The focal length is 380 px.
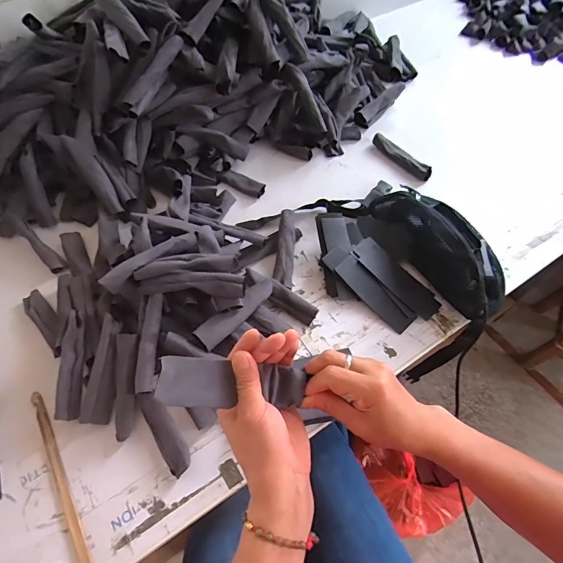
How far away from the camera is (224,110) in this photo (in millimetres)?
767

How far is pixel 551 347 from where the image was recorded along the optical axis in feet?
4.320

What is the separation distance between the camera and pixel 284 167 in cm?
80.9

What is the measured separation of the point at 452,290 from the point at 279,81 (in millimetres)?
533

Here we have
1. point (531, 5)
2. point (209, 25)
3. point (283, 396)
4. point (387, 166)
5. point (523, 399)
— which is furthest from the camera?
point (523, 399)

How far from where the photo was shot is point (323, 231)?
66.8cm

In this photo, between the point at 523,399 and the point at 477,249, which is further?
the point at 523,399

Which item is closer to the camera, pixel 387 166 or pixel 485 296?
pixel 485 296

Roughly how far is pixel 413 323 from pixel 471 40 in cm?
94.8

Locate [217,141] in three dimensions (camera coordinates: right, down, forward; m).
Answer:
(-0.127, -0.277, 0.747)

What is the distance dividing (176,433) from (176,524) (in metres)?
0.105

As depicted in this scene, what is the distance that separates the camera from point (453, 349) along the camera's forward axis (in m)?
0.672

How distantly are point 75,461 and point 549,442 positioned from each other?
1427mm

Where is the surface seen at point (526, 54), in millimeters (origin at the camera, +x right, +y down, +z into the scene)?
(666, -615, 1026)

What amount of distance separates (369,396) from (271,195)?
537 millimetres

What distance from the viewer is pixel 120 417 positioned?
0.515 meters

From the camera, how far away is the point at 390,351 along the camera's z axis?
59.4 centimetres

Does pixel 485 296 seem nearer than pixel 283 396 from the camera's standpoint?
No

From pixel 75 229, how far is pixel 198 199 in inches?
9.52

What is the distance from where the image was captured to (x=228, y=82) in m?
0.675

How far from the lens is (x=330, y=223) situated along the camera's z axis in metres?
0.668

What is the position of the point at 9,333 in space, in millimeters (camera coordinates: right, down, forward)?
(-435, 83, 603)

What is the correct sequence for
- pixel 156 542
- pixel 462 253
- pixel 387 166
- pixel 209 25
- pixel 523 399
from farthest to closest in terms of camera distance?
1. pixel 523 399
2. pixel 387 166
3. pixel 209 25
4. pixel 462 253
5. pixel 156 542
